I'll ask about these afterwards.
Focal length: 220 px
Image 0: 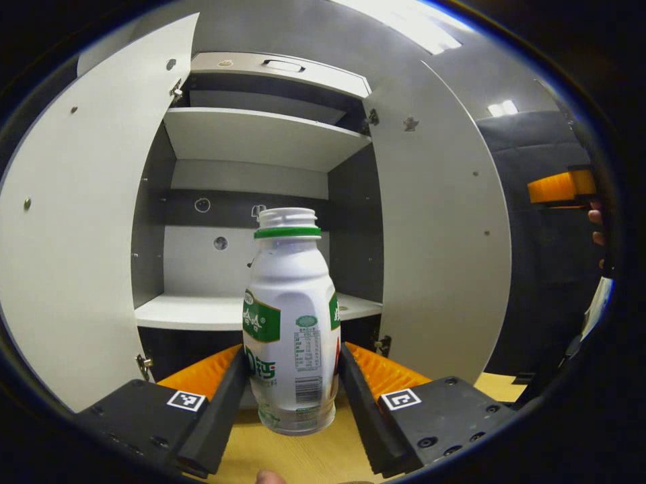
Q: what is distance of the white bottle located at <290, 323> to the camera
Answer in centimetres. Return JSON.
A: {"result_cm": 9.3}
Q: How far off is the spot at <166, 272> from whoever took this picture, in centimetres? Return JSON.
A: {"result_cm": 46.8}
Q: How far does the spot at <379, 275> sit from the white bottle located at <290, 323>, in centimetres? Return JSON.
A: {"result_cm": 41.1}
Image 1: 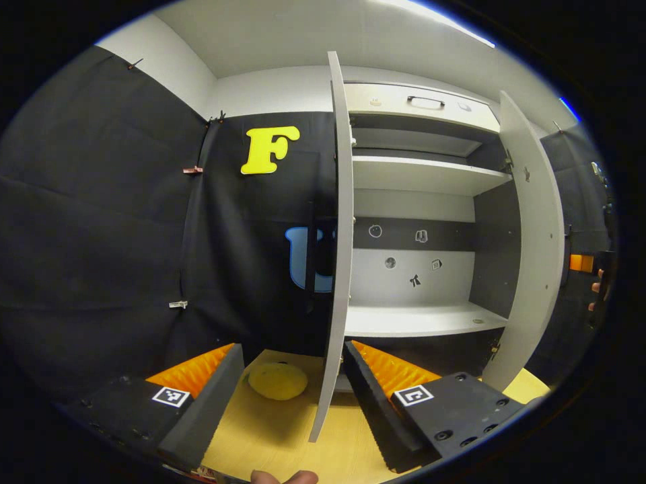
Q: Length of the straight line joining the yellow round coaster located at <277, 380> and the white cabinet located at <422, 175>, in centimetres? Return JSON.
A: {"result_cm": 83.4}
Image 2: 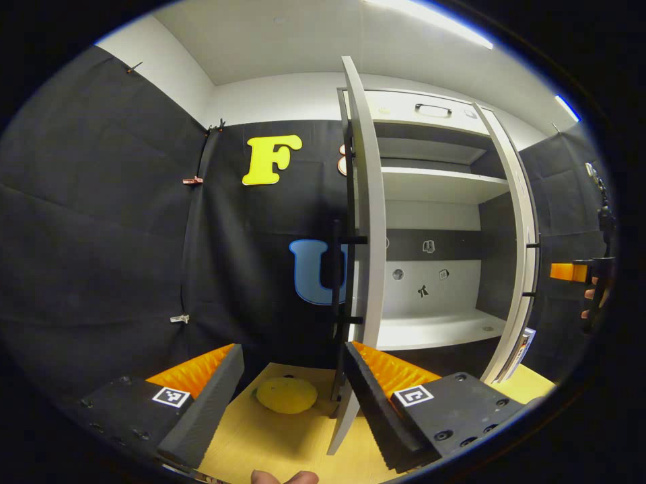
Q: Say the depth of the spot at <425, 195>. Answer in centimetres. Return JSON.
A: {"result_cm": 65.0}
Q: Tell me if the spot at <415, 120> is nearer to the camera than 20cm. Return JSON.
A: {"result": false}
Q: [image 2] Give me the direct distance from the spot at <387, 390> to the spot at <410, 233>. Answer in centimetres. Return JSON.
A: {"result_cm": 70.1}
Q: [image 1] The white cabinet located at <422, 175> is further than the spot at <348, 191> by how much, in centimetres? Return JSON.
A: {"result_cm": 33.9}
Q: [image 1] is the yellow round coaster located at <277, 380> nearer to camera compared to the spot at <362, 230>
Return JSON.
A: {"result": true}
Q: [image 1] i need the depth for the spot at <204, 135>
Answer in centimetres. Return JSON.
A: {"result_cm": 95.8}
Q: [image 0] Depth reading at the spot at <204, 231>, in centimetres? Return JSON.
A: {"result_cm": 52.8}
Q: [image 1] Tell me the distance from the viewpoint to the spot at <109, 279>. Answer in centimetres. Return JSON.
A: {"result_cm": 44.7}
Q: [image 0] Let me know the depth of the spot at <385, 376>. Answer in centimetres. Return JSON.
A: {"result_cm": 8.7}
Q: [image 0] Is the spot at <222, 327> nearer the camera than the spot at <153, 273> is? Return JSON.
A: {"result": true}
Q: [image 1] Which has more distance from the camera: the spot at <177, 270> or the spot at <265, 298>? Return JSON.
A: {"result": "spot at <265, 298>"}
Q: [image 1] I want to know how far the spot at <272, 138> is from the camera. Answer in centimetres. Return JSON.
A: {"result_cm": 101.7}
